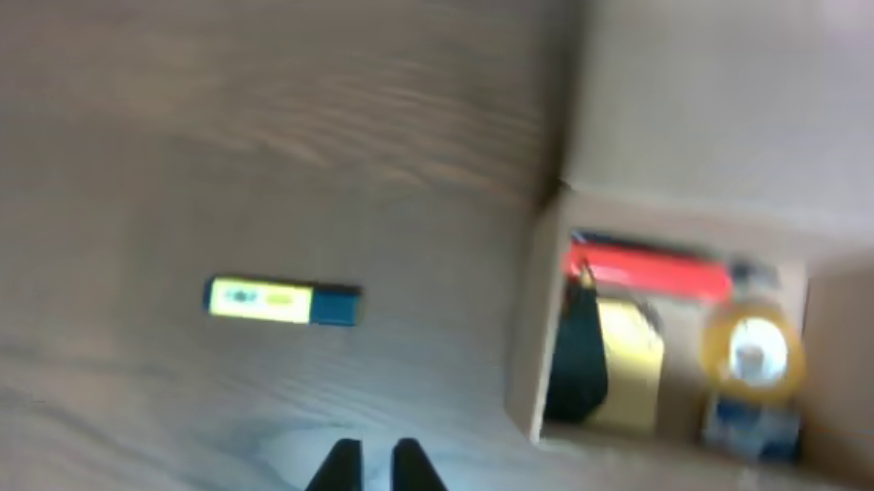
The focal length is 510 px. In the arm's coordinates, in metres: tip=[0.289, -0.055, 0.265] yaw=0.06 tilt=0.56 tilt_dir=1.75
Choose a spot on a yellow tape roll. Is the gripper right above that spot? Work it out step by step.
Yellow tape roll: at (753, 349)
Going straight down, the gripper lands at: (399, 371)
Gap right in the picture: about 0.234 m
Gap up in the picture: about 0.018 m
Picture right, in the arm's axes = (cos(yaw), sin(yaw)) = (cos(0.06), sin(0.06)) = (0.998, 0.060)
Picture up, in the arm's axes = (-sin(yaw), cos(yaw)) = (-0.060, 0.998)
Move = gap right * picture right + gap up * picture up = 0.234 * (0.998, 0.060) + 0.018 * (-0.060, 0.998) = (0.232, 0.032) m
Target = tip + move = (0.289, -0.055) + (0.232, 0.032) = (0.521, -0.023) m
Length of the move = sqrt(0.232^2 + 0.032^2) = 0.234 m
Lined up (within 0.02 m)? 0.234 >= 0.02, so no
